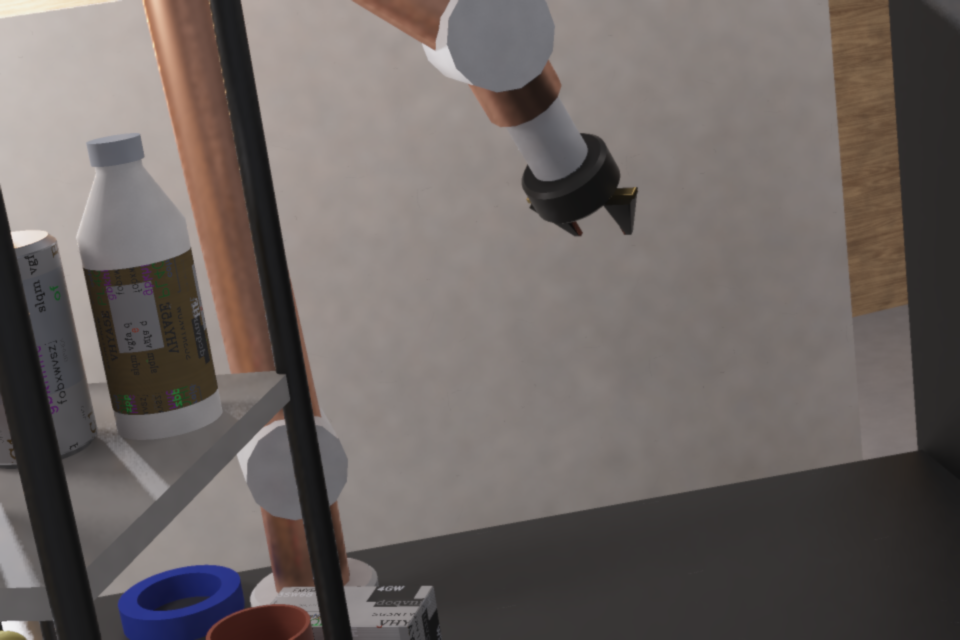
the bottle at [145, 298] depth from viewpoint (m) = 0.85
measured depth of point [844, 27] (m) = 4.00
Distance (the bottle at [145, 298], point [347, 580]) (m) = 0.53
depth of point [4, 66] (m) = 1.54
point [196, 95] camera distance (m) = 1.18
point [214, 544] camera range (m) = 1.70
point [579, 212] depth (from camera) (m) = 1.26
